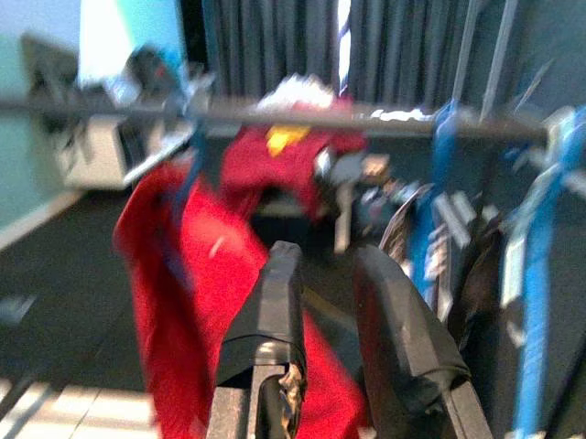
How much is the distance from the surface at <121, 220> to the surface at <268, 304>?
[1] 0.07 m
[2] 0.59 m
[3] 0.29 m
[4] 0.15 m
3

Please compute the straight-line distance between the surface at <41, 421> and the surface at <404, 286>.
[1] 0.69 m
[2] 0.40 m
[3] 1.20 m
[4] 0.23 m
3

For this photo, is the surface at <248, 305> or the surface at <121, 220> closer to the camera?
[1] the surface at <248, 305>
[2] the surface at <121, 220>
1

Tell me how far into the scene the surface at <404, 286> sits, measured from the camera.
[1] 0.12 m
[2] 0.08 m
2

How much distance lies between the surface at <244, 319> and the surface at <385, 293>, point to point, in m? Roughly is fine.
0.03 m.

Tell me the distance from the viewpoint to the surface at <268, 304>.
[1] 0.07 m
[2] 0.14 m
1

